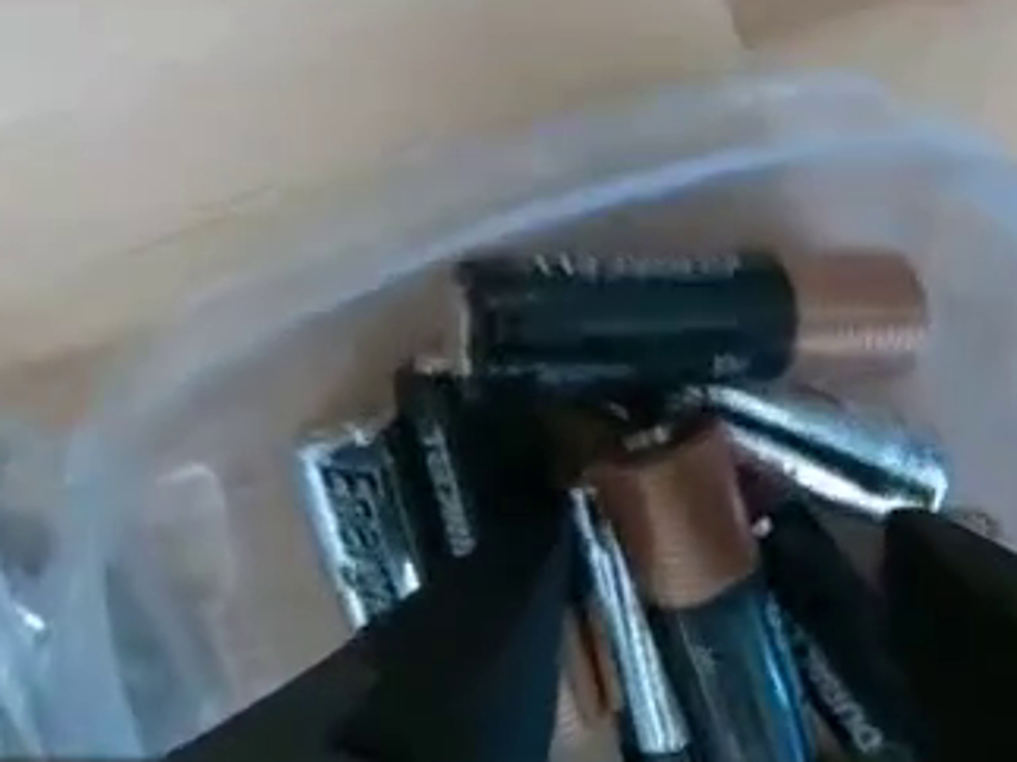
[request] Considering only the image's vertical axis, to reach the black-and-copper battery at pixel (580, 322), which way does the copper-topped black cylindrical battery at pixel (665, 486) need to move?
[reply] Up.
[request] For grasp planning: is the width of the black-and-copper battery at pixel (580, 322) less than 0.03 metres? Yes or no?
[reply] Yes.
